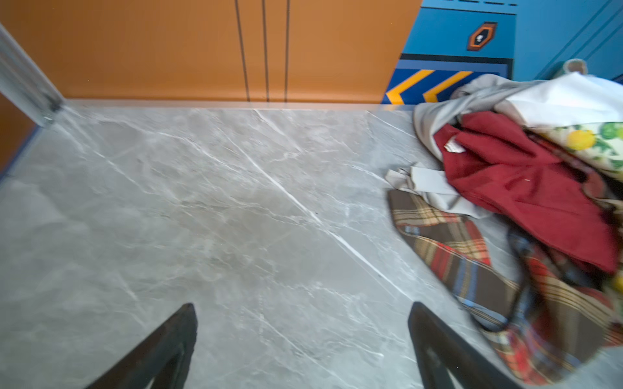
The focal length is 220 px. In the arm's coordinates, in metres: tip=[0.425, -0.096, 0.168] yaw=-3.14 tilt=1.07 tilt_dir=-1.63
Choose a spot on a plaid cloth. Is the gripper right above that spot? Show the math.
Plaid cloth: pixel (546, 323)
Where the gripper would land: (286, 337)
Offset right in the image ≈ 0.287 m
Offset up in the image ≈ 0.011 m
Image right, in the arm's axes = (cos(yaw), sin(yaw)) = (cos(-3.14), sin(-3.14)) = (-1.000, -0.002)
Image up, in the arm's axes = (-sin(yaw), cos(yaw)) = (0.002, -1.000)
Move = offset right × image right + offset up × image up = 0.287 × (-1.000, -0.002) + 0.011 × (0.002, -1.000) = (-0.287, -0.012) m
Goal = tip + move = (0.425, -0.096) + (-0.287, -0.012) = (0.138, -0.108) m
Length of the move = √((-0.287)² + (-0.012)²) = 0.287 m
Lined up (within 0.02 m)? 0.287 ≥ 0.02, so no
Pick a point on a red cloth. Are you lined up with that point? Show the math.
Red cloth: pixel (507, 174)
Where the gripper would land: (286, 337)
Offset right in the image ≈ 0.283 m
Offset up in the image ≈ 0.167 m
Image right, in the arm's axes = (cos(yaw), sin(yaw)) = (cos(-3.14), sin(-3.14)) = (-1.000, -0.002)
Image up, in the arm's axes = (-sin(yaw), cos(yaw)) = (0.002, -1.000)
Move = offset right × image right + offset up × image up = 0.283 × (-1.000, -0.002) + 0.167 × (0.002, -1.000) = (-0.283, -0.168) m
Goal = tip + move = (0.425, -0.096) + (-0.283, -0.168) = (0.142, -0.264) m
Length of the move = √((-0.283)² + (-0.168)²) = 0.329 m
Lined up (within 0.02 m)? 0.329 ≥ 0.02, so no
